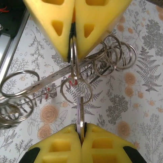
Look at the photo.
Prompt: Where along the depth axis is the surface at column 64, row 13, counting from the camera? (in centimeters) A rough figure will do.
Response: The camera is 6 cm from the surface at column 64, row 13.

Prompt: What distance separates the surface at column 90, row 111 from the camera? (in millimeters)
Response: I'd say 331 mm.

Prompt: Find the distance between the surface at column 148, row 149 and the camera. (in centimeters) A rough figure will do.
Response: The depth is 35 cm.

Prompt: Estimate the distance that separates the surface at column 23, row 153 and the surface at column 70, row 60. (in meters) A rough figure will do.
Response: It comes to 0.27 m.

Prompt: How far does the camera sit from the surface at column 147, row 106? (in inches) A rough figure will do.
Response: About 15 in.

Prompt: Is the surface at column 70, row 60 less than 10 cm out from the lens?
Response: yes

